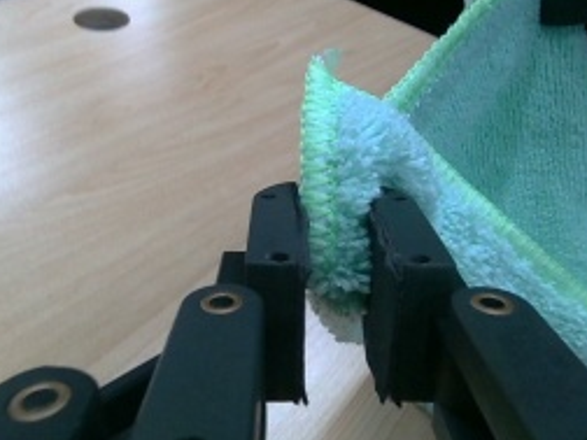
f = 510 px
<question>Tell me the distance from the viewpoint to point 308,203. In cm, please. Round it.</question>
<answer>10 cm</answer>
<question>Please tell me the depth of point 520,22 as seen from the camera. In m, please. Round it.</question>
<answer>0.16 m</answer>
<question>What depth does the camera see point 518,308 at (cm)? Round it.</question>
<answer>7 cm</answer>
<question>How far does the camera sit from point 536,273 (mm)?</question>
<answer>123 mm</answer>
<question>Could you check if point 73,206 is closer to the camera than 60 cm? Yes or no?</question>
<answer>yes</answer>
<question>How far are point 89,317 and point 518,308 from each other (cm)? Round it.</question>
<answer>22 cm</answer>
